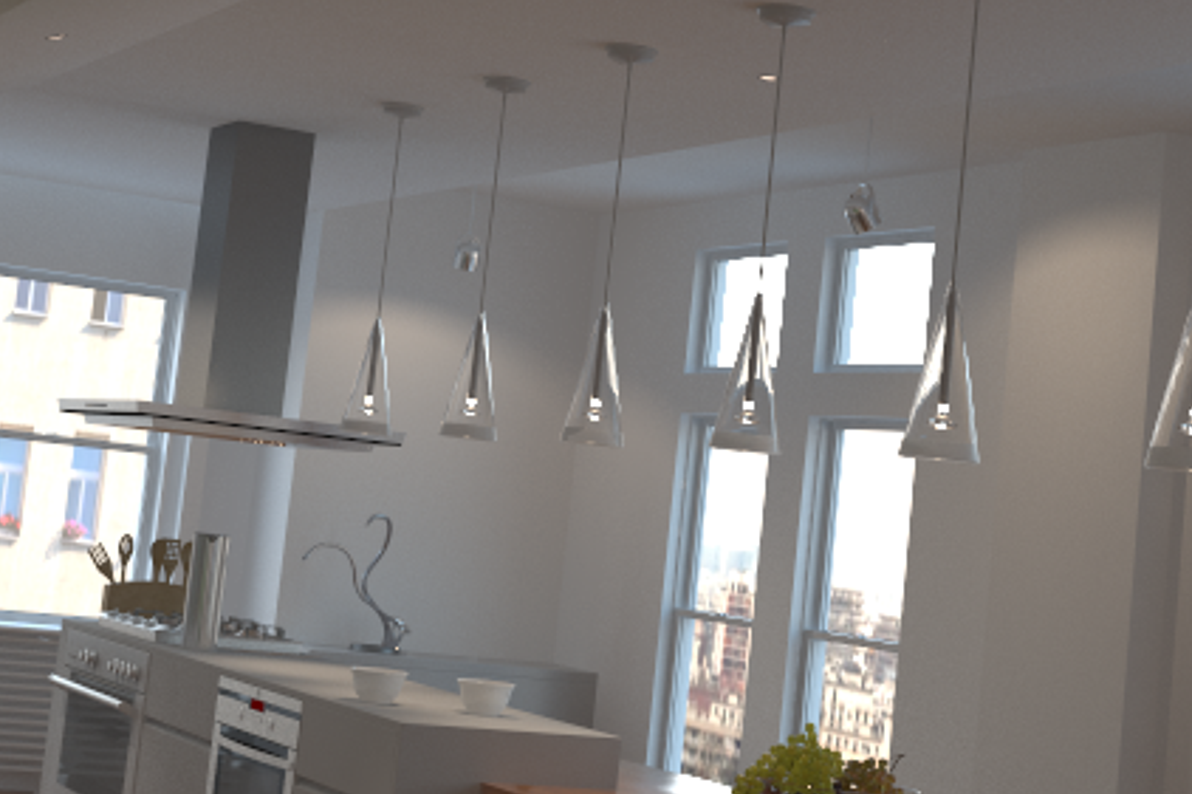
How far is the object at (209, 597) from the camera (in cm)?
775.5
